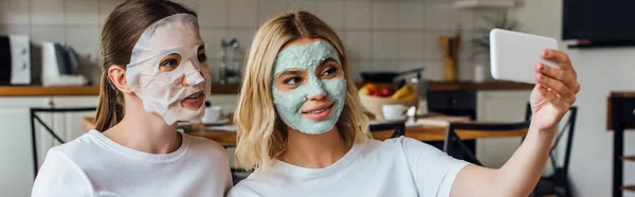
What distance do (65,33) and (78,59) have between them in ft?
0.76

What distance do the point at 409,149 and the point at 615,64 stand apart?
122 inches

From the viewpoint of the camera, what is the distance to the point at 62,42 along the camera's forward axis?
471 centimetres

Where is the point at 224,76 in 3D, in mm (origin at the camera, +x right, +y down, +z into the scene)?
(-589, -138, 4836)

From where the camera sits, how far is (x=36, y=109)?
315 centimetres

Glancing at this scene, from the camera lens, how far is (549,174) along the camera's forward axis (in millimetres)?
5133

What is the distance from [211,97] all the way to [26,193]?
1.16 metres

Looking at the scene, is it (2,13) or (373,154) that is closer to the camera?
(373,154)

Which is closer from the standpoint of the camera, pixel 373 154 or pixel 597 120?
pixel 373 154

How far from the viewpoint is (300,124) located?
1.59m

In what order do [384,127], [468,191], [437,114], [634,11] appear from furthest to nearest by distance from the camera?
1. [634,11]
2. [437,114]
3. [384,127]
4. [468,191]

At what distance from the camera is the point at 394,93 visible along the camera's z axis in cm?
316

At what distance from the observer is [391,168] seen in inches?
63.2

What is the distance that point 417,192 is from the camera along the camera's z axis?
1583 millimetres

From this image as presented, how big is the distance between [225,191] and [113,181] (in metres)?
0.28

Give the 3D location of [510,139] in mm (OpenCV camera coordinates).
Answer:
(1252, 264, 4930)

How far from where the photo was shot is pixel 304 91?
1.57 m

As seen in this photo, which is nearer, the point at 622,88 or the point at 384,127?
the point at 384,127

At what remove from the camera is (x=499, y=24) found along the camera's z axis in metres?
5.46

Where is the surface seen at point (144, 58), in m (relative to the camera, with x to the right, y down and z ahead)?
(-0.35, -0.08, 1.52)

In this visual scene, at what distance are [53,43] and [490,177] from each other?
11.9ft

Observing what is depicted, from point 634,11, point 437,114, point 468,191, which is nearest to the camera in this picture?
point 468,191

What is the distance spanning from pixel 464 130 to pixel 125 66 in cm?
138
